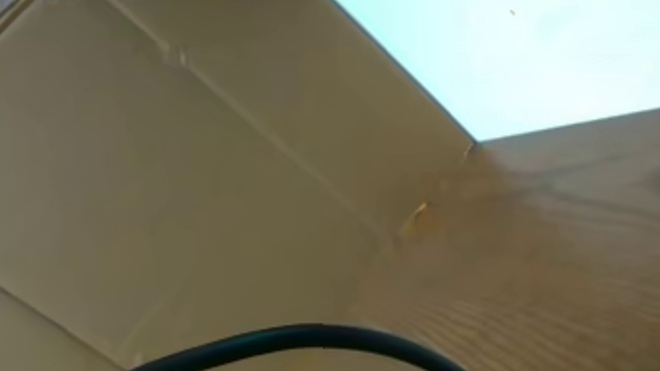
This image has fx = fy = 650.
Tell me which of pixel (371, 202) and pixel (555, 142) sits nearer to the lens. Reply in plain English.
Answer: Looking at pixel (371, 202) and pixel (555, 142), what sits nearer the lens is pixel (555, 142).
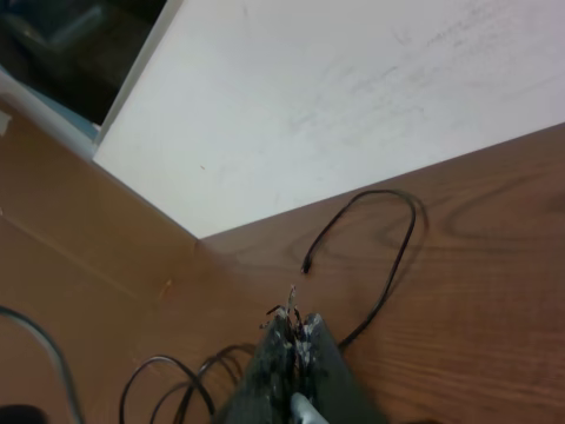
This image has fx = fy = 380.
Tell me which of pixel (297, 114) and pixel (407, 343) sits nearer to the lens. Reply in plain English.
Answer: Looking at pixel (297, 114) and pixel (407, 343), what sits nearer the lens is pixel (407, 343).
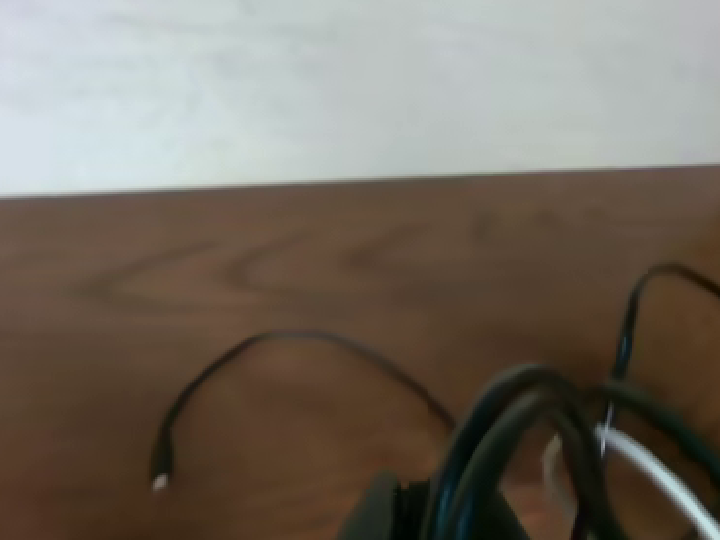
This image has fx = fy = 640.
Tell me which of pixel (165, 94) and pixel (443, 81) sits nearer to the lens. Reply in plain English.
Answer: Looking at pixel (165, 94) and pixel (443, 81), what sits nearer the lens is pixel (165, 94).
